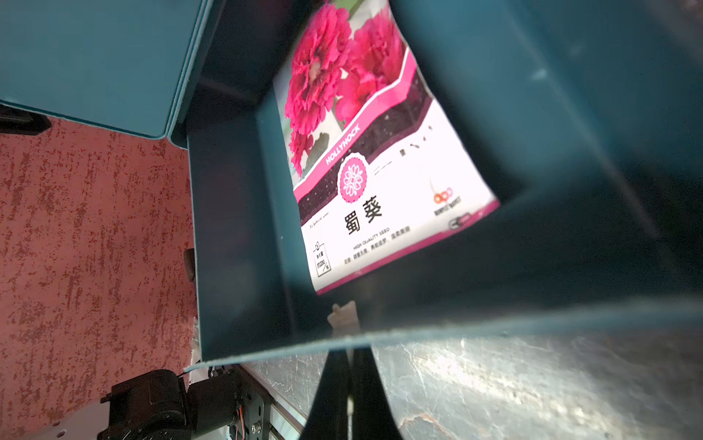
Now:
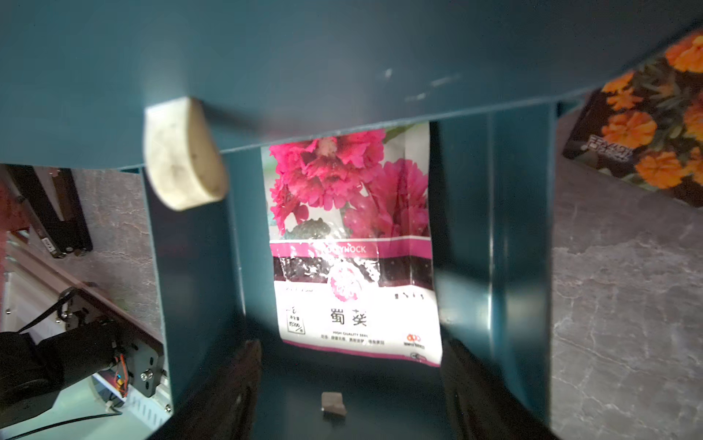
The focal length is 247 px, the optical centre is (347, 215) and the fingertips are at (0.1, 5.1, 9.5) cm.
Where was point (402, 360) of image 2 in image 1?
[440, 240]
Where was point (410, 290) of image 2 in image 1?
[418, 137]
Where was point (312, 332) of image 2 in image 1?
[336, 262]
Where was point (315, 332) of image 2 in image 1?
[338, 261]
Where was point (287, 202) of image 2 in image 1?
[300, 145]
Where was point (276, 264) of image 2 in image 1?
[301, 210]
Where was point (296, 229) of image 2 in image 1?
[308, 161]
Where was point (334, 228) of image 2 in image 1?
[331, 131]
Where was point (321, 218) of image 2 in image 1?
[321, 132]
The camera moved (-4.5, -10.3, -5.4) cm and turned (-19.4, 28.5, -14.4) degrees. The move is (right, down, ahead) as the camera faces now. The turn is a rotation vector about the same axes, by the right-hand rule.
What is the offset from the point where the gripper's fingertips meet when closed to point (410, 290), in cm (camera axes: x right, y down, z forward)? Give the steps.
In image 1: (418, 137)
Lens distortion: small
Without the rotation = (418, 137) rotated by (19.4, -28.5, 14.4) degrees = (325, 43)
Shift in y = 43 - 290 = -247 px
Pixels from centre = 43 - 215 = -172 px
Depth = (focal length * move down - pixels from centre * move ahead) / shift = (247 * (-10.3) - (-172) * (-5.4)) / (-247) = (-2544.1 - 928.8) / (-247) = -3472.9 / (-247) = 14.1 cm
Right of the camera: about 3.6 cm
Down from the camera: about 4.0 cm
From the fingertips = (right, down, depth) - fingertips = (3.6, 4.0, 14.1) - (0.1, 5.1, 9.5) = (3.5, -1.1, 4.6) cm
Would closing now pinch that exact spot? no
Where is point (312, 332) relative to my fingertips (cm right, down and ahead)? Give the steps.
In image 1: (336, 262)
Lens distortion: small
Without the rotation = (336, 262) rotated by (19.4, -28.5, 14.4) degrees = (196, 155)
Shift in y = 155 - 332 = -177 px
Pixels from centre = 155 - 215 = -60 px
Depth = (focal length * move down - pixels from centre * move ahead) / shift = (247 * (-10.3) - (-60) * (-5.4)) / (-177) = (-2544.1 - 324) / (-177) = -2868.1 / (-177) = 16.2 cm
Right of the camera: about -2.3 cm
Down from the camera: about 7.1 cm
From the fingertips = (right, down, depth) - fingertips = (-2.3, 7.1, 16.2) - (0.1, 5.1, 9.5) = (-2.4, 2.0, 6.7) cm
Would closing now pinch that exact spot? no
